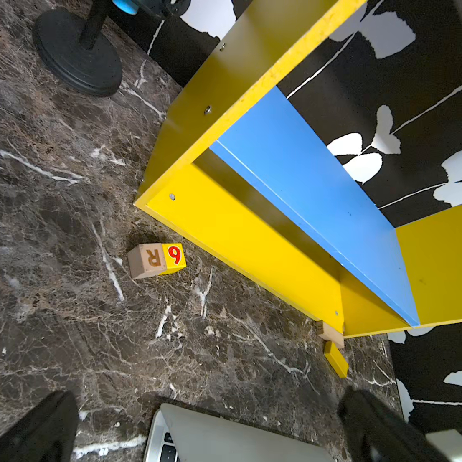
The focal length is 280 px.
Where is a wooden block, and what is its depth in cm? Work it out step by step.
Position in the image: (334, 356)
Endpoints: (325, 342), (347, 375)
Span in pixels = sqrt((347 - 325)**2 + (375 - 342)**2) = 40 px
Real span ~ 7.2 cm
Distance from the camera = focal length * real span / span in pixels = 280 * 7.2 / 40 = 50.4 cm
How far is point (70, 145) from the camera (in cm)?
31.7
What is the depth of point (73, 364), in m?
0.250
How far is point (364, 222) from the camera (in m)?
0.477
